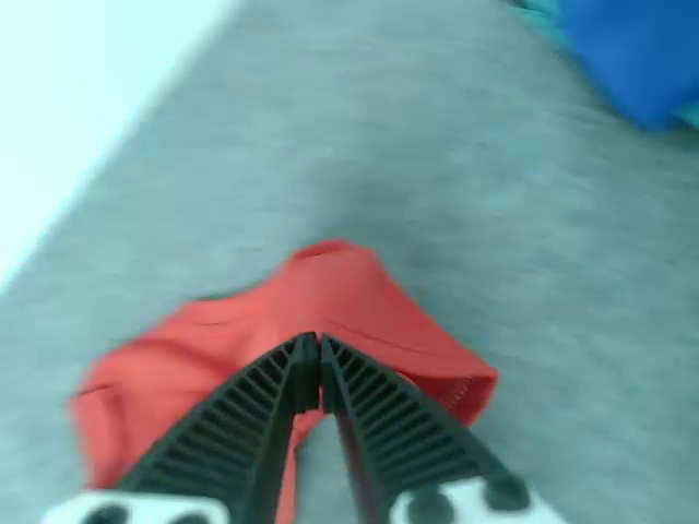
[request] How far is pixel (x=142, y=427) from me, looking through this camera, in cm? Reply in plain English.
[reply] Roughly 35 centimetres from the viewpoint.
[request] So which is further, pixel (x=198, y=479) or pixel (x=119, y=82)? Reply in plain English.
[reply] Pixel (x=119, y=82) is more distant.
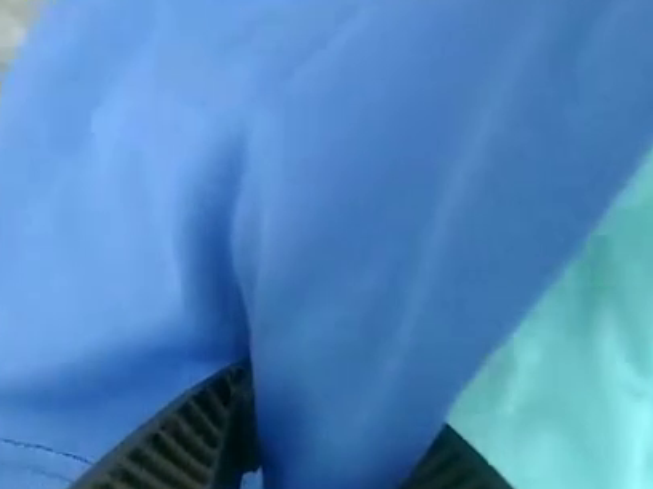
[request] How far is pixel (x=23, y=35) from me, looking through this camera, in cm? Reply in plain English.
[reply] Roughly 20 centimetres from the viewpoint.
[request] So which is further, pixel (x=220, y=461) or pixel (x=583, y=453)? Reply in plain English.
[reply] Pixel (x=583, y=453) is more distant.
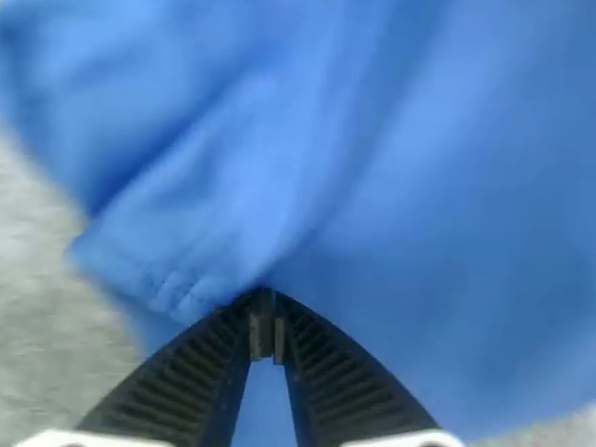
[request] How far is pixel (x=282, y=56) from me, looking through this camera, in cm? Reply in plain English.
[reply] Roughly 12 centimetres from the viewpoint.
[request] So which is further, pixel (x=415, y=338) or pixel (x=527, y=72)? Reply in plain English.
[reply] Pixel (x=415, y=338) is more distant.
